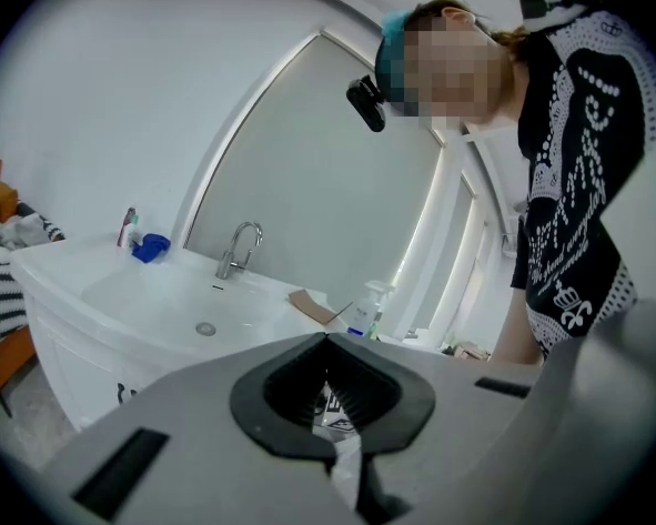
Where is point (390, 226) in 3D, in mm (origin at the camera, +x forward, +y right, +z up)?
(1288, 503, 285)

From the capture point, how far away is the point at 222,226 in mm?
770

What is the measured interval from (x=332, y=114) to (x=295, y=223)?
762mm

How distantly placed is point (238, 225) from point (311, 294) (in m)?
0.527

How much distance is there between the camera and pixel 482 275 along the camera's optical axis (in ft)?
7.134

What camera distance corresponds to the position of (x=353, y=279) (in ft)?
4.083

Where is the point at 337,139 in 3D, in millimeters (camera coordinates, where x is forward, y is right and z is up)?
(918, 66, 790)

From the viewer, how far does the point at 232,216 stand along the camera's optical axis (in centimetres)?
78.2

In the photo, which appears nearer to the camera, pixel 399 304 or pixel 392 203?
pixel 392 203

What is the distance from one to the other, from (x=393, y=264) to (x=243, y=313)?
1.240 meters

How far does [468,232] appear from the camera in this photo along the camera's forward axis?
1.923 meters

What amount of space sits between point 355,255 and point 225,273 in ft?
2.804

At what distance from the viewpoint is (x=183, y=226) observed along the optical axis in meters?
0.637

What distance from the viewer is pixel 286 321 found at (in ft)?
1.943

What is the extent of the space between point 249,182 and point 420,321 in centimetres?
217.6

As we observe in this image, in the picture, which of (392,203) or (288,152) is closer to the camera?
(288,152)

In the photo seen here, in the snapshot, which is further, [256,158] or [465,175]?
[465,175]

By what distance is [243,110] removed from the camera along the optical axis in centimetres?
61.0

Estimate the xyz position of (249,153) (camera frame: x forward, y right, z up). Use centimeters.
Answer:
(73.1, -41.6, 57.0)

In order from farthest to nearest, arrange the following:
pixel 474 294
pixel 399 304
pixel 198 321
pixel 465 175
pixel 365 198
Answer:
pixel 474 294 > pixel 465 175 > pixel 399 304 > pixel 365 198 > pixel 198 321

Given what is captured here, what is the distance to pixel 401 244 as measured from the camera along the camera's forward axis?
4.583 feet

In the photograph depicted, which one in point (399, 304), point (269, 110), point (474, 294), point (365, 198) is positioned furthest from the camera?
point (474, 294)

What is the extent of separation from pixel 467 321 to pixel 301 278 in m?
2.903
